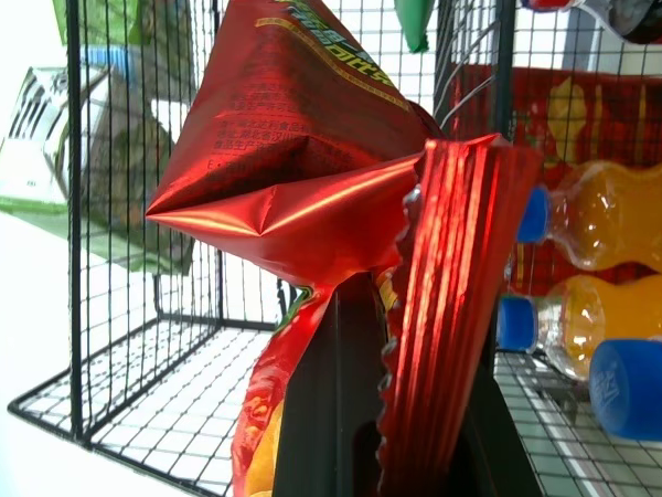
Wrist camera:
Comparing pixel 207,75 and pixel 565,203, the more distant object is pixel 565,203.
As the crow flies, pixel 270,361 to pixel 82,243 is 121 millimeters.
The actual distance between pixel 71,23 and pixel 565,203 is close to 247 millimeters.
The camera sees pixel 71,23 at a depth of 160 millimeters.
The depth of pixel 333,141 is 86 millimeters.
